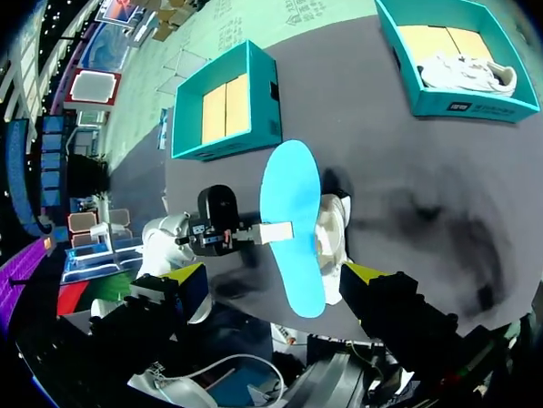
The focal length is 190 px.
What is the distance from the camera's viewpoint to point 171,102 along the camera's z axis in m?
2.376

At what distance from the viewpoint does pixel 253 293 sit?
634 millimetres

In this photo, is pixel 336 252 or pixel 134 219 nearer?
pixel 336 252

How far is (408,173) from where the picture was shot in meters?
0.351

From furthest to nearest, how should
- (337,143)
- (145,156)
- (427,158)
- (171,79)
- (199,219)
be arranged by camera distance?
(145,156) > (171,79) > (337,143) > (427,158) > (199,219)

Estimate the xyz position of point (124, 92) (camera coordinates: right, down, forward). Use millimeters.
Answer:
(-4902, -3612, 4162)

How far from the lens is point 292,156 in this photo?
10.23 inches

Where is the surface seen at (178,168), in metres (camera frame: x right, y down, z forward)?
(-0.441, -0.163, 0.832)

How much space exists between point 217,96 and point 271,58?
267 millimetres

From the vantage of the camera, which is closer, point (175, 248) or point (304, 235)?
point (304, 235)

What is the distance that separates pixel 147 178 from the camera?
2952mm

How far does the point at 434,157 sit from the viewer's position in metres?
0.309

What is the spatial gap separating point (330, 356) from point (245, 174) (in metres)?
0.897

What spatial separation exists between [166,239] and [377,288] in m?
0.349

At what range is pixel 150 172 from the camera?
286.3 cm

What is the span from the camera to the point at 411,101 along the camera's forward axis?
0.302 m

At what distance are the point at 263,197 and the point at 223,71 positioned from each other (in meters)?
0.542

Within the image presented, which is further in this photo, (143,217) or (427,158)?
(143,217)

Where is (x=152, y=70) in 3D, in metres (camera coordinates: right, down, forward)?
(-2.659, -2.910, 2.890)

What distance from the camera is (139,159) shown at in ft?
10.399

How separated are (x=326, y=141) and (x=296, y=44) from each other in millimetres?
355

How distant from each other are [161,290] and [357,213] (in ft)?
1.451

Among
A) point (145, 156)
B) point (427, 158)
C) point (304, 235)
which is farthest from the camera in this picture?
point (145, 156)
